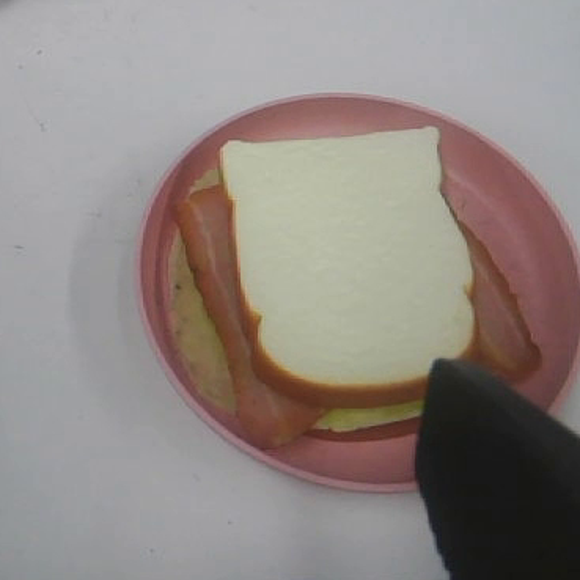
- Can you tell me the distance from the gripper's fingers to the round pink plate at x=521, y=222 in millimeters? Number only.
= 322
- left or right for the sandwich at x=348, y=263
= right
- how far in front of the tool tip is the sandwich at x=348, y=263, along the approach
I need it in millimeters. Number only.
= 212
